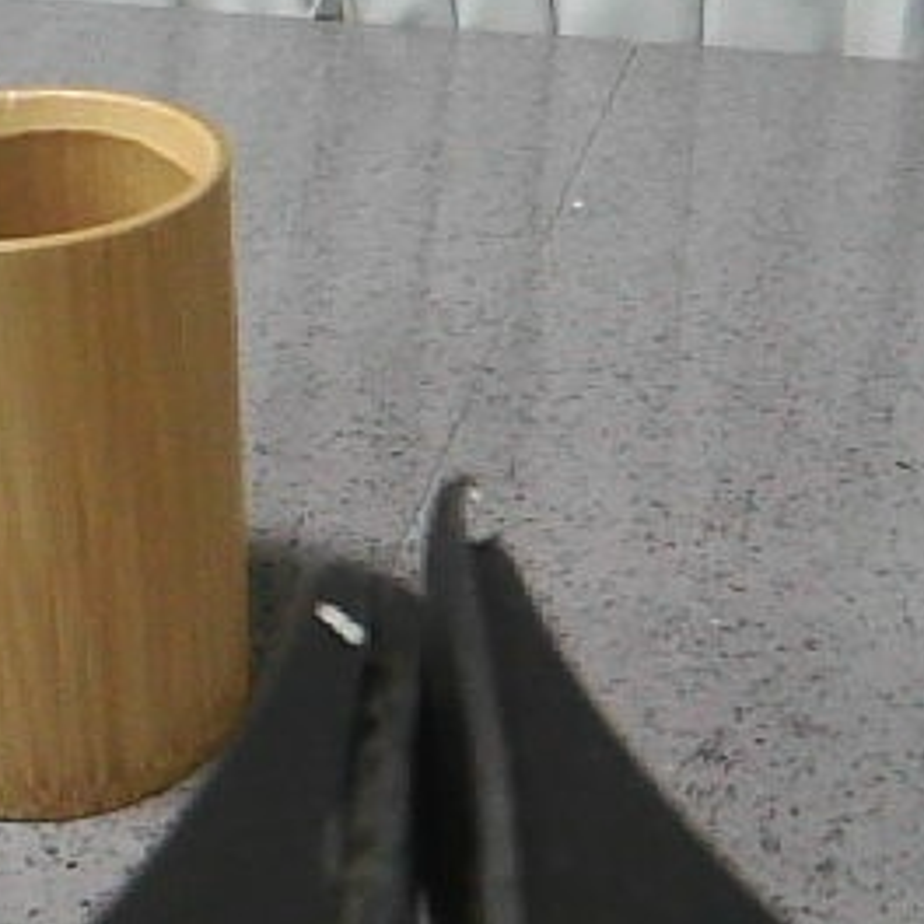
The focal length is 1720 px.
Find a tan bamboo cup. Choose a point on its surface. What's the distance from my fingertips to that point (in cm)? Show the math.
Where the fingertips would meet: at (425, 691), depth ≈ 11.7 cm
Tan bamboo cup: at (22, 243), depth ≈ 30.6 cm
Forward = object depth - fingertip depth = 30.6 - 11.7 = 18.9 cm
Right of the fingertips ≈ -6.7 cm
Down from the fingertips ≈ -2.8 cm
Total distance = √(forward² + right² + down²) = √(18.9² + (-6.7)² + (-2.8)²) = 20.2 cm
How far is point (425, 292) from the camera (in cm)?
57.6
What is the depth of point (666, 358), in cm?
53.0
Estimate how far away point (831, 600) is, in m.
0.417
